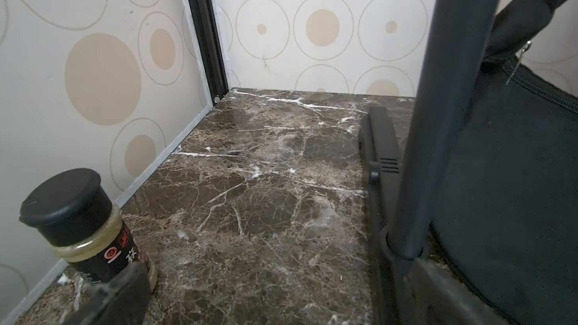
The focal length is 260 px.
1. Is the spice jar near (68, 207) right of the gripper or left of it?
I'm going with left.
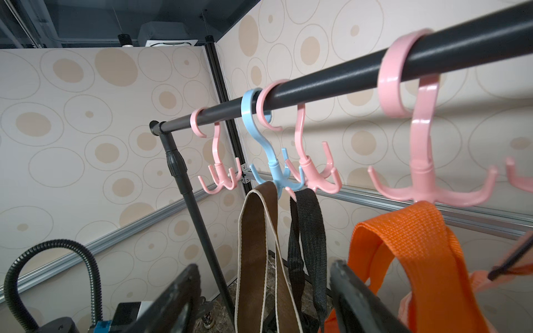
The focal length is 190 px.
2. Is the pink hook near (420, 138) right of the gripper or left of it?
I'm going with right.
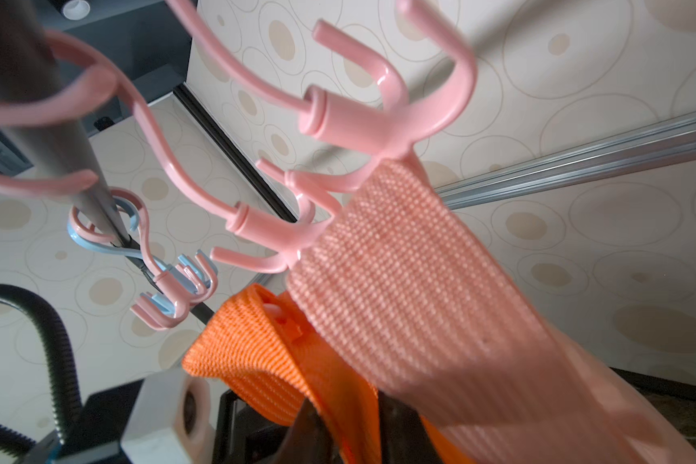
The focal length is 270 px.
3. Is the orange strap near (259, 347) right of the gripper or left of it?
I'm going with left.
